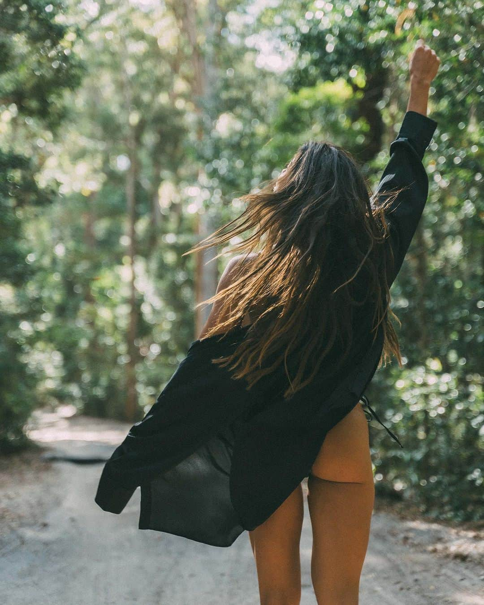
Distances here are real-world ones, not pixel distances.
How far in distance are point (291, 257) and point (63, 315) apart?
68.8 ft

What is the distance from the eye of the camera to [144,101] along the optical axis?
20797 mm

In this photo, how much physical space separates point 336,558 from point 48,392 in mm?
17632

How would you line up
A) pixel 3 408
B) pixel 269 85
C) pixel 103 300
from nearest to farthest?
1. pixel 3 408
2. pixel 269 85
3. pixel 103 300

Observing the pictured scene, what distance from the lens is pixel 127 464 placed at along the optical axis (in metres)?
2.11

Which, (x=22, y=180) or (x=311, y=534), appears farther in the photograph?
(x=22, y=180)

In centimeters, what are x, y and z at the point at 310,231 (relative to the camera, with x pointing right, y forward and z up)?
(21, 189, 22)

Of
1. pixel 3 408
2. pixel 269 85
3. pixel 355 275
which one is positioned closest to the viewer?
pixel 355 275

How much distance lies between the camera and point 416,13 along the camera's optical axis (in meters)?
4.84

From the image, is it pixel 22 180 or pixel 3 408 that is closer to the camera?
pixel 22 180

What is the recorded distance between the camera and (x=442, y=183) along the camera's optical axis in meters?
6.91

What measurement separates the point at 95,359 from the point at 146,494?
18.5m

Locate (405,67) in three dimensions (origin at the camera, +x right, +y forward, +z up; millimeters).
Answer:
(1653, 6180, 2372)

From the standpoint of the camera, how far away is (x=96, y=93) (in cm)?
2459

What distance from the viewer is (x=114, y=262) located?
27.2 meters

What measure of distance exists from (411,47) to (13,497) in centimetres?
631

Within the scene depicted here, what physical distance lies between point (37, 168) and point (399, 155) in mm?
7363

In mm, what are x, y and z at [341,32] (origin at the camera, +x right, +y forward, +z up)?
(989, 6102, 2694)

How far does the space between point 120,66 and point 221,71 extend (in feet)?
18.2

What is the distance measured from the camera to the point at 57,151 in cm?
1253

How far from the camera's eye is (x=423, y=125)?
225cm

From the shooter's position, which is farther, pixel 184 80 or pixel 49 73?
pixel 184 80

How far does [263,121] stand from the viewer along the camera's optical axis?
12578 millimetres
